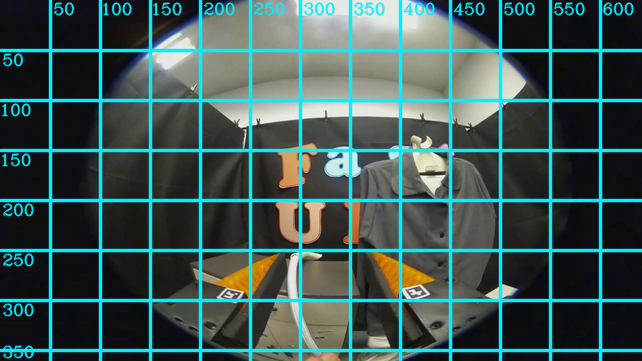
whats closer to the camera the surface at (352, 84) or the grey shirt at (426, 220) the grey shirt at (426, 220)
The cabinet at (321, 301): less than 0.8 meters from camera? yes
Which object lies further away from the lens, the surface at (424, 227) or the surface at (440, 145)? the surface at (440, 145)
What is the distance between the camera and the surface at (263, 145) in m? 1.260 meters
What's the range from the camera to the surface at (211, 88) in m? 1.671 meters
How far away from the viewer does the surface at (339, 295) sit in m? 0.344 meters
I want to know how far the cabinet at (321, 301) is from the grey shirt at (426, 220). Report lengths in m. 0.379 meters
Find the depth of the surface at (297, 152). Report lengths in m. 1.215 meters
